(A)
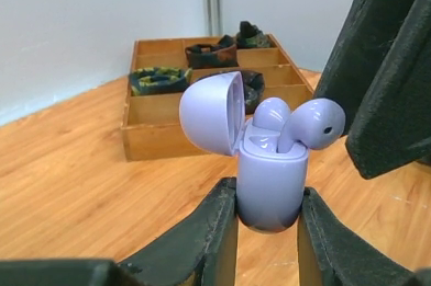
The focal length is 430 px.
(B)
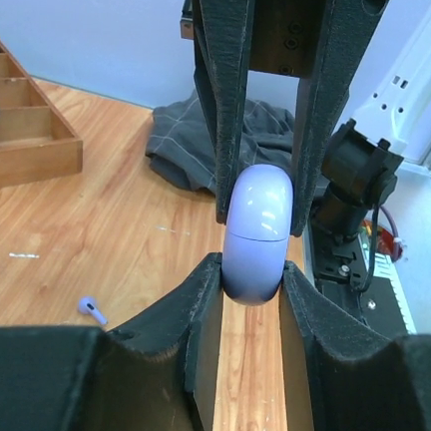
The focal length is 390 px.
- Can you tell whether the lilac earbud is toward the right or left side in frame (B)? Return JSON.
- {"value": "left"}
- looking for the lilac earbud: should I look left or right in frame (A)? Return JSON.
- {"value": "right"}
